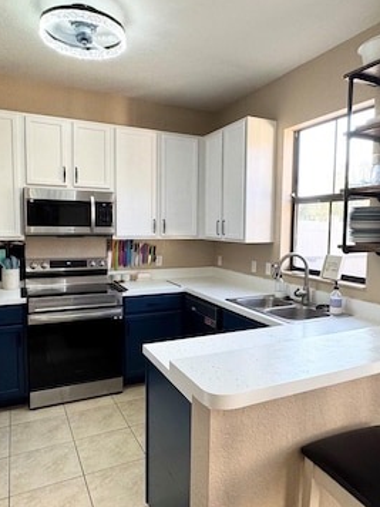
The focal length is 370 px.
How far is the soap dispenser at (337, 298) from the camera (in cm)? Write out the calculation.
Edges: (336, 281), (335, 315)
Physical size ~ 22.8 cm
Apparent size = sqrt((336 - 335)**2 + (315 - 281)**2) = 34 px
Depth = focal length * physical size / apparent size = 370 * 22.8 / 34 = 248.1 cm
